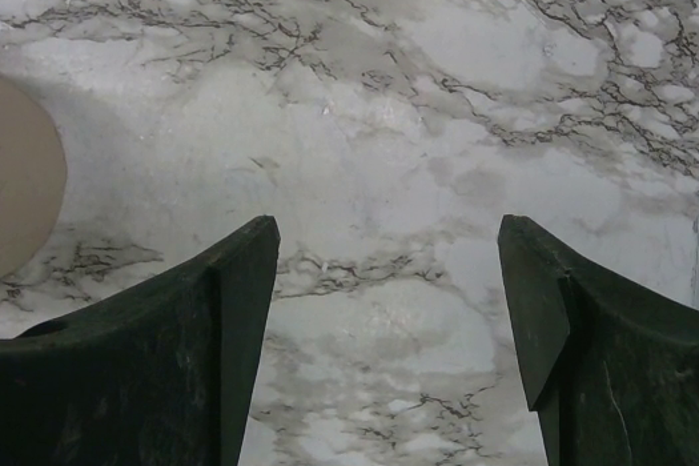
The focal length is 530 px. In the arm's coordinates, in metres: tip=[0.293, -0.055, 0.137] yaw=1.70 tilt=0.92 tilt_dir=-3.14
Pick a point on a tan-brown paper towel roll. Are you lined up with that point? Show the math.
Tan-brown paper towel roll: pixel (24, 152)
Where the gripper would land if lowered straight down: (356, 204)
Error right in the picture: about -0.155 m
Error up in the picture: about 0.026 m
Picture right, in the arm's axes = (cos(yaw), sin(yaw)) = (cos(1.70), sin(1.70)) = (-0.129, 0.992)
Picture up, in the arm's axes = (-sin(yaw), cos(yaw)) = (-0.992, -0.129)
Move = error right * picture right + error up * picture up = -0.155 * (-0.129, 0.992) + 0.026 * (-0.992, -0.129) = (-0.006, -0.157) m
Goal = tip + move = (0.293, -0.055) + (-0.006, -0.157) = (0.287, -0.212) m
Length of the move = sqrt((-0.006)^2 + (-0.157)^2) = 0.157 m
Lined up (within 0.02 m)? 0.157 >= 0.02, so no
